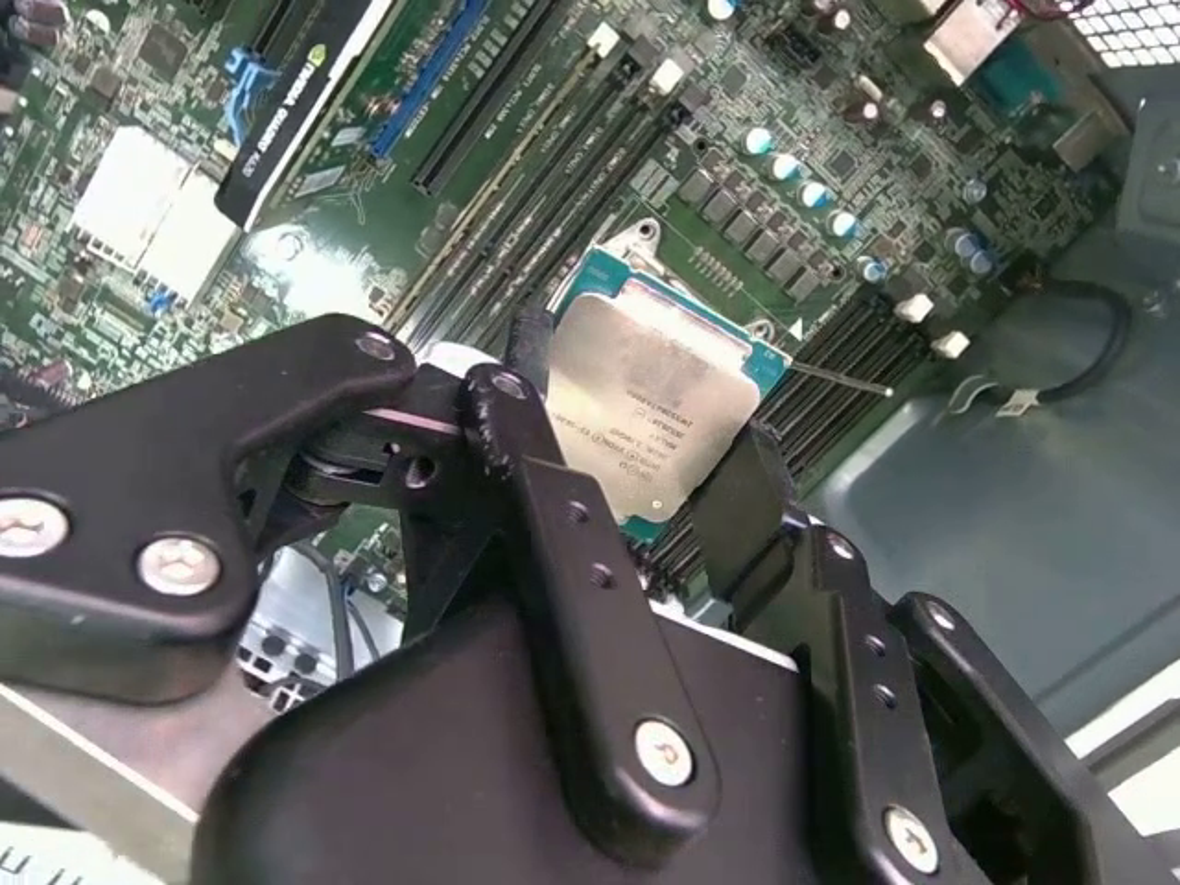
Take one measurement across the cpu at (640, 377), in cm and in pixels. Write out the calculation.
Physical size ~ 4.7 cm
Edge pixels: (556, 293), (721, 458)
Size in the image = sqrt((721 - 556)**2 + (458 - 293)**2) = 233 px
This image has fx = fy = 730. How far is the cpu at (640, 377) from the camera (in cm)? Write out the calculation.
Distance from the camera = focal length * physical size / size in the image = 730 * 4.7 / 233 = 14.7 cm
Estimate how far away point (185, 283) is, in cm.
25.1
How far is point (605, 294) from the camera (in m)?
0.13
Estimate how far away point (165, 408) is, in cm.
7.4
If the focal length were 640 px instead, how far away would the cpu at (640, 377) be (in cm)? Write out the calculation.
Distance from the camera = focal length * physical size / size in the image = 640 * 4.7 / 233 = 12.9 cm
